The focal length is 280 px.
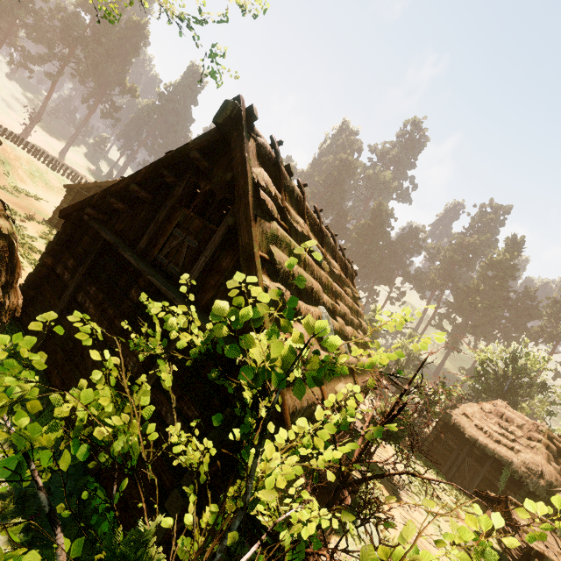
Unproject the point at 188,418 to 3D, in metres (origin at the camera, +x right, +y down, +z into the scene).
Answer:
(-1.62, 2.42, 4.91)

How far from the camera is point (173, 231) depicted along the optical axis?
6941mm

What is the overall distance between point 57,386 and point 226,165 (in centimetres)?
664

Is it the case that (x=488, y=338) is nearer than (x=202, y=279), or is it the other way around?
(x=202, y=279)

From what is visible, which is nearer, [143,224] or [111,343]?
[111,343]

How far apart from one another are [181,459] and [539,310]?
72237 mm

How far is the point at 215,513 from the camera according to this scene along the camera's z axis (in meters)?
3.04

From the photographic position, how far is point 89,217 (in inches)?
312

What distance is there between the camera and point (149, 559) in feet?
5.41

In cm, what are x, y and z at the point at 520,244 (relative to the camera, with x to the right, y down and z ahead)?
(4730, -718, 5534)

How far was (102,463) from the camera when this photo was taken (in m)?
2.51

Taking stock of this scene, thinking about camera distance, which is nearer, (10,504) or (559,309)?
(10,504)

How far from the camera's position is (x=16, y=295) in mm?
6098

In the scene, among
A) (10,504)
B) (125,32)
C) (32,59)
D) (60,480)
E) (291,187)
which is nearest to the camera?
(10,504)

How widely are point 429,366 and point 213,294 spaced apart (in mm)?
71321

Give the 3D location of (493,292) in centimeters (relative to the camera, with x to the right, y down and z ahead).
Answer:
(4383, 243, 5759)

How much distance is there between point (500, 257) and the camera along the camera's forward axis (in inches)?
2194

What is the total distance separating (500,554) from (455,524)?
48.7ft

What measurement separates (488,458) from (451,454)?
88.8 inches

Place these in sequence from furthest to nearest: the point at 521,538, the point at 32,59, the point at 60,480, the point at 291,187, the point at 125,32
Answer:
the point at 125,32, the point at 32,59, the point at 521,538, the point at 291,187, the point at 60,480

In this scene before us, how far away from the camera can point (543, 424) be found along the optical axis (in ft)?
58.0

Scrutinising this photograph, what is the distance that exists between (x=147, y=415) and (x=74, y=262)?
6.79m

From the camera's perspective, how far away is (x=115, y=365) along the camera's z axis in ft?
19.8
